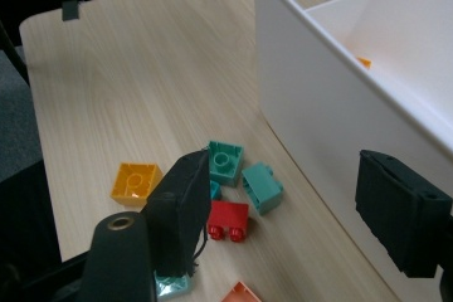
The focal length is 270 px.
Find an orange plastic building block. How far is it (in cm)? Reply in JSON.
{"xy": [139, 178], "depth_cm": 23.1}
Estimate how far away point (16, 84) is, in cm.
116.0
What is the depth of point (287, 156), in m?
0.263
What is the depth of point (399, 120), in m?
0.108
